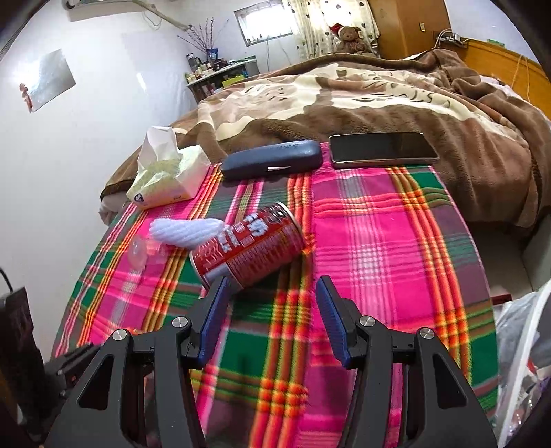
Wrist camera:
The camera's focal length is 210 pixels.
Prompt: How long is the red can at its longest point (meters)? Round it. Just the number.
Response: 0.08

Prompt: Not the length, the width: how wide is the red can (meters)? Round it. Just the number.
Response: 0.05

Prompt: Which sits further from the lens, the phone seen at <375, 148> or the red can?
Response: phone

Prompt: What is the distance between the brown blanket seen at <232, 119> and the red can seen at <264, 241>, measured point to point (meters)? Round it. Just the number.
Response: 0.70

